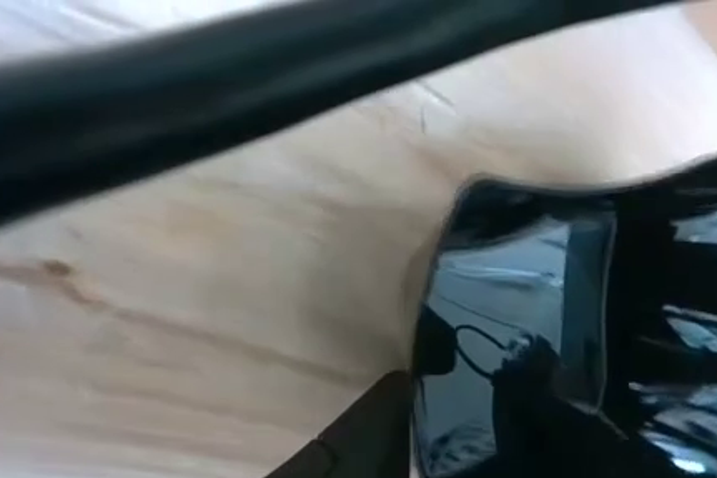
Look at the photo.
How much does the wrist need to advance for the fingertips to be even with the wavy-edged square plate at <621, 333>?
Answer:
1.2 cm
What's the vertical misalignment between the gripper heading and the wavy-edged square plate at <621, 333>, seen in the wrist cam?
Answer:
0.9 cm up
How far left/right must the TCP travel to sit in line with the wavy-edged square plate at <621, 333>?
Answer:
3.7 cm right
